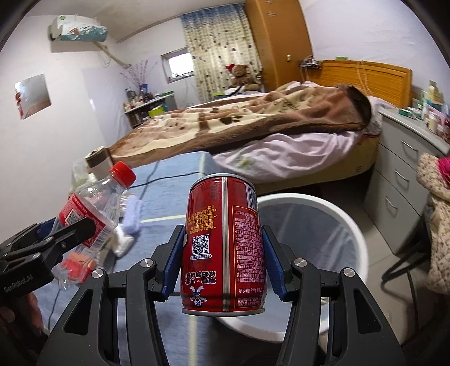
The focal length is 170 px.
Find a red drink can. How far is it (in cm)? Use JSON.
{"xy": [224, 245], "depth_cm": 8.2}
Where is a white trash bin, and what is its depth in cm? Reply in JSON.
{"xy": [349, 225], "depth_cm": 20.6}
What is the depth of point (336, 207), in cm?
23.8
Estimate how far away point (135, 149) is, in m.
0.943
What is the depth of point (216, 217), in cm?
9.3
